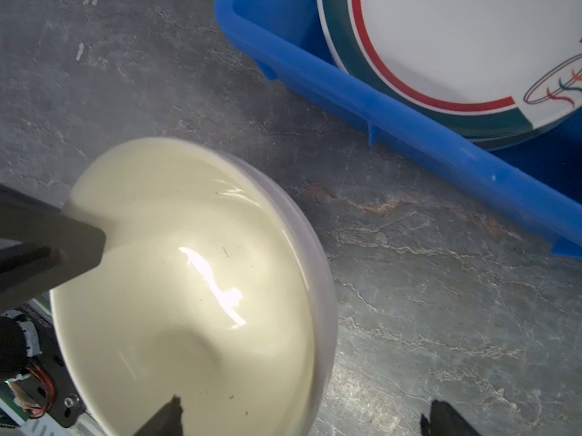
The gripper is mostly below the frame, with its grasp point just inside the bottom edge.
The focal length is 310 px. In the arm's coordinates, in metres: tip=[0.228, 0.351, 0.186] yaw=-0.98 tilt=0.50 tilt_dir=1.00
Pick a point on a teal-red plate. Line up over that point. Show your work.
Teal-red plate: at (481, 39)
Spot straight below the gripper: (313, 392)
Error right in the image ≈ 0.091 m
Error up in the image ≈ 0.173 m
Image right, in the arm's axes = (cos(yaw), sin(yaw)) = (cos(-0.98), sin(-0.98)) = (0.557, -0.830)
Image up, in the arm's axes = (-sin(yaw), cos(yaw)) = (0.830, 0.557)
Move = error right · image right + error up · image up = 0.091 · (0.557, -0.830) + 0.173 · (0.830, 0.557) = (0.194, 0.021) m
Target = tip + move = (0.228, 0.351) + (0.194, 0.021) = (0.422, 0.372) m
Length of the move = √(0.194² + 0.021²) = 0.195 m
Lined up before moving (within 0.02 m)? 0.195 ≥ 0.02, so no
